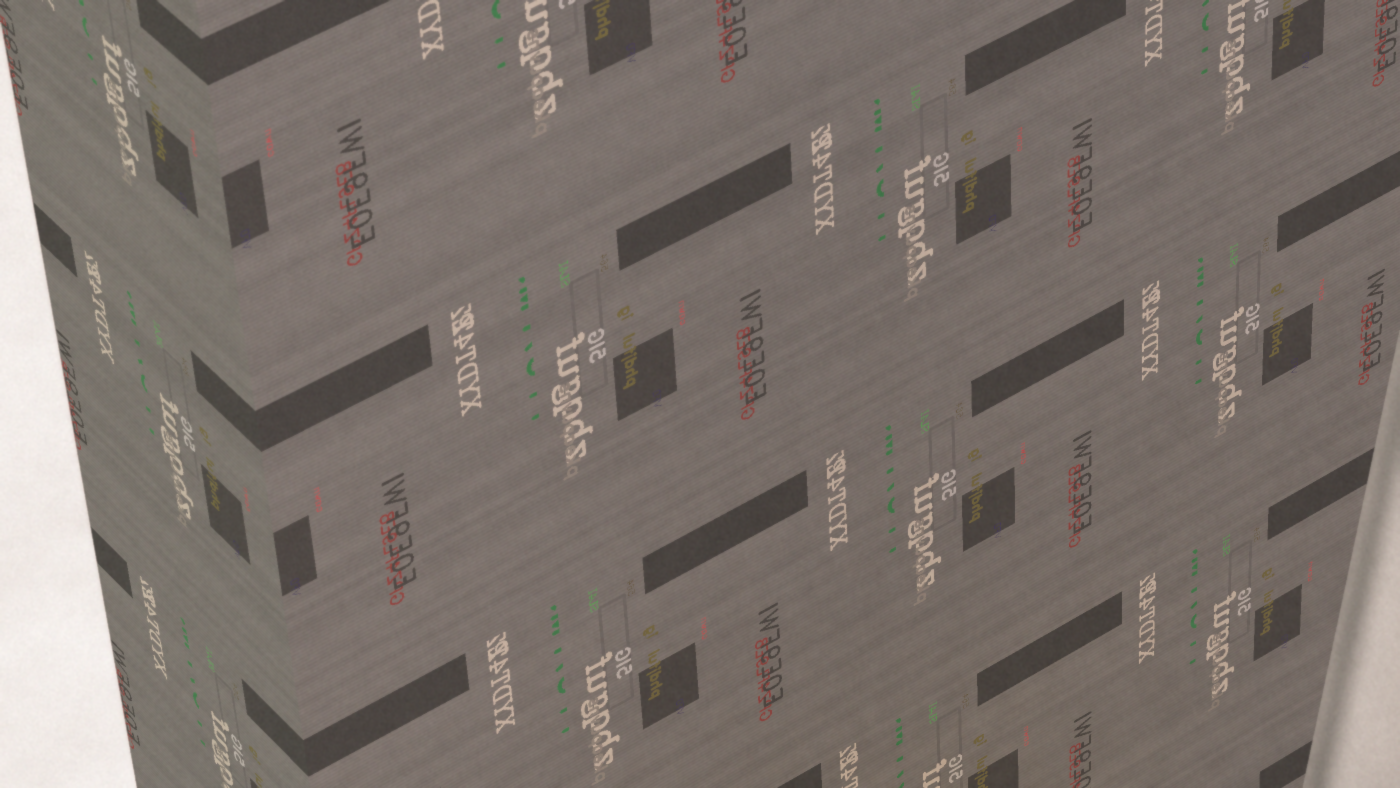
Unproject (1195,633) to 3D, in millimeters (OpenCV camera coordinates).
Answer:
(80, 38, 796)

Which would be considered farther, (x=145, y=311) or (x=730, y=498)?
(x=730, y=498)

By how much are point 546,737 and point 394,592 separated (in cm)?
4.7

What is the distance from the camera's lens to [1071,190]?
71.7 centimetres

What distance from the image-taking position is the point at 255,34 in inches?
23.75

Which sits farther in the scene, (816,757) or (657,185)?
(816,757)

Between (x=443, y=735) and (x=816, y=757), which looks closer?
(x=443, y=735)

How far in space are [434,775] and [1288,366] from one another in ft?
0.527

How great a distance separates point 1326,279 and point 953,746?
93 millimetres

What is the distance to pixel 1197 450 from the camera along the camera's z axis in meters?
0.770

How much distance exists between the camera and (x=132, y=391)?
0.672 metres

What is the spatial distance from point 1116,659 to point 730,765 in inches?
3.11

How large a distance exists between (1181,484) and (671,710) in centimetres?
9.9

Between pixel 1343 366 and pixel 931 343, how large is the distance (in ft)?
0.314

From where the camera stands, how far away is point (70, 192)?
65.9cm

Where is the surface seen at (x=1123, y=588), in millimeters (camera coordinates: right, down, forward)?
(66, 31, 777)

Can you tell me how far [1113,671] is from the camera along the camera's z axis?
787 mm

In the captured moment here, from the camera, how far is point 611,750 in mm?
719

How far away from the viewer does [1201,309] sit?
29.58 inches

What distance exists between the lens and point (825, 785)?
0.755m

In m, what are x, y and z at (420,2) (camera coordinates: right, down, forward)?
(-0.035, -0.049, 0.617)
